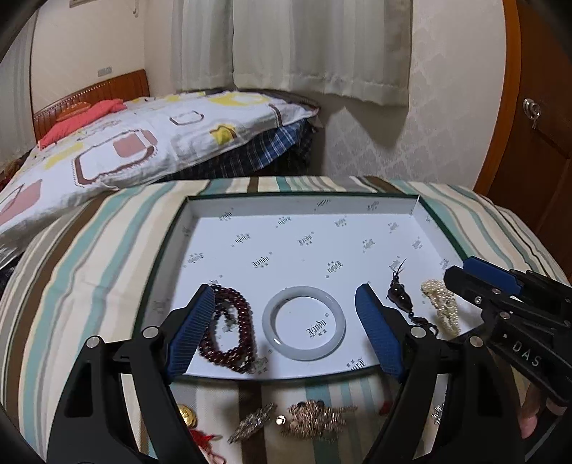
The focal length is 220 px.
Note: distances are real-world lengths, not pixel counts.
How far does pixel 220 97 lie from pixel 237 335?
97.7 centimetres

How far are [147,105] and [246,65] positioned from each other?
769 millimetres

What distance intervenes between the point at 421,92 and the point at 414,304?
74.6cm

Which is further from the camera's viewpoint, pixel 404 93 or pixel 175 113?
pixel 175 113

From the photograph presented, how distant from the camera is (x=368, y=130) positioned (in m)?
0.765

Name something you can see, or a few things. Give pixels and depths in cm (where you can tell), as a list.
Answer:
- dark red bead bracelet (235, 326)
- striped cloth (80, 272)
- gold button (187, 414)
- bed (142, 142): 49.4 cm
- cord (401, 295)
- white printed box tray (303, 211): 28.5 cm

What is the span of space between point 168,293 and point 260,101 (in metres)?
0.833

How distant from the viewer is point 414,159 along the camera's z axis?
707 millimetres

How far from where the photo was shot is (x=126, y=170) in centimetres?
42.0

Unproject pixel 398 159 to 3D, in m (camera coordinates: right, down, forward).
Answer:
(0.437, -0.281, 0.752)

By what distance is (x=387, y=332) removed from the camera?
0.074 m

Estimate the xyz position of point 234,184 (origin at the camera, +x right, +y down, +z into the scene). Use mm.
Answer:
(-90, -83, 374)

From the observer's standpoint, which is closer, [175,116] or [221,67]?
[175,116]

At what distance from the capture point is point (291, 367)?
14.7cm

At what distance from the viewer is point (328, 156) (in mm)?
955

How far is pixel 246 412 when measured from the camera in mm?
118

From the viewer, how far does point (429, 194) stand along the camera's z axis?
386 mm
